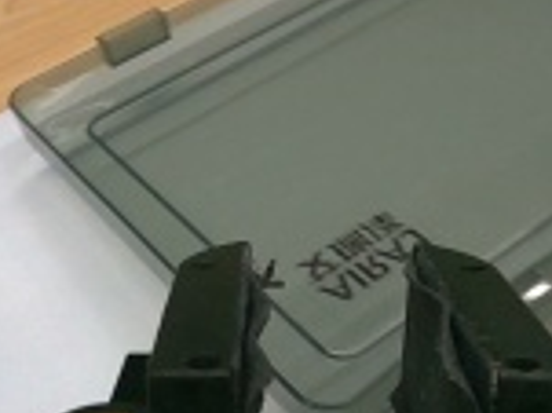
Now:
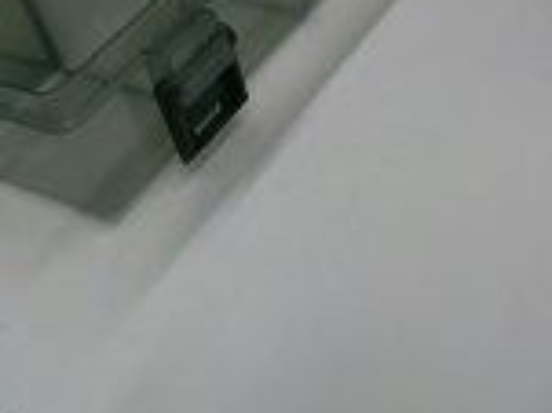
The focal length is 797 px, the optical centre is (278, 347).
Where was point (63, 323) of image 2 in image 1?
out of view
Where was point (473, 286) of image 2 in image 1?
out of view
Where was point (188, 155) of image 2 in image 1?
out of view
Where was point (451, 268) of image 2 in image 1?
out of view
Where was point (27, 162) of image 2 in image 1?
out of view
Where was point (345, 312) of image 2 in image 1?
out of view
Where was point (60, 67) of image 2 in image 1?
out of view
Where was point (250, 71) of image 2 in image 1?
out of view
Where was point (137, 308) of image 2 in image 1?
out of view
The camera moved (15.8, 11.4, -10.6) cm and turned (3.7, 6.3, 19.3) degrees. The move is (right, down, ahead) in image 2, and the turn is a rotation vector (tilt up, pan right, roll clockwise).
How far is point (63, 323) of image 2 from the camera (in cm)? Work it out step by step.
Same point in image 1: out of view, so can't triangulate
Depth by eye ≈ 19.1 cm
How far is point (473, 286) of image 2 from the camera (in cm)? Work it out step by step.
Same point in image 1: out of view, so can't triangulate
Depth by eye ≈ 17.4 cm
